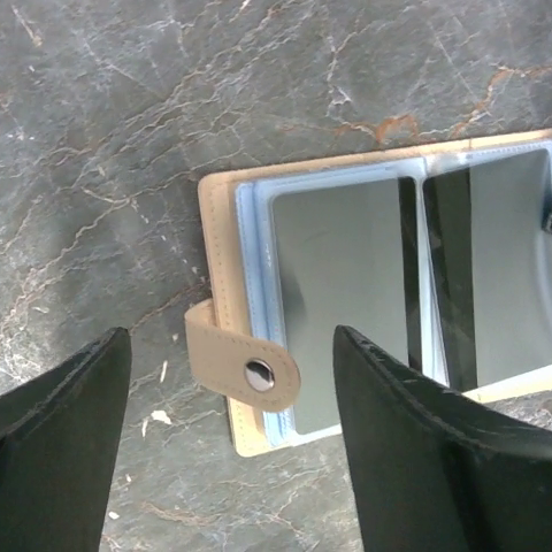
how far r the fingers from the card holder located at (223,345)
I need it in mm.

Estimated at 6 millimeters.

